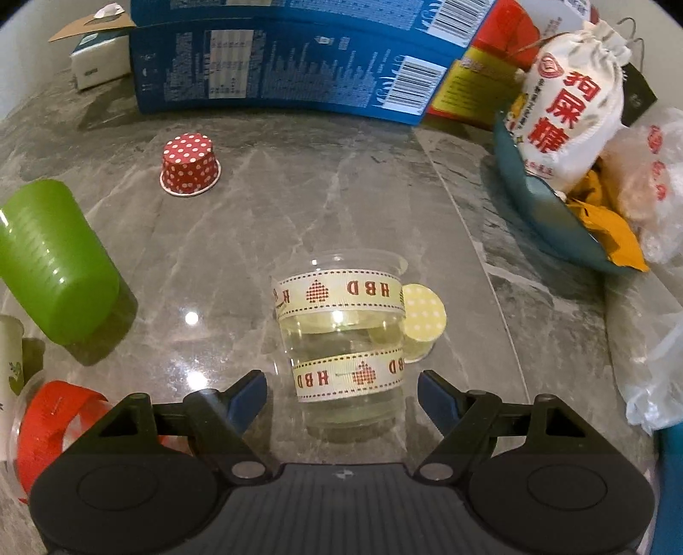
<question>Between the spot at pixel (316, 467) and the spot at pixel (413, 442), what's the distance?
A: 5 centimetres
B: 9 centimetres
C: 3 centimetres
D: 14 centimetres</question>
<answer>D</answer>
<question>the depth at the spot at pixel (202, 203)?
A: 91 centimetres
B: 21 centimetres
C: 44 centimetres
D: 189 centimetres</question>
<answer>B</answer>
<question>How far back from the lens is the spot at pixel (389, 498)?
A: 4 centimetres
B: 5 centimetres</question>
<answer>B</answer>
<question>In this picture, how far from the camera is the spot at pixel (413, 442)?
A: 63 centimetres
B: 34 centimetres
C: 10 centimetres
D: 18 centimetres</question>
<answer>D</answer>
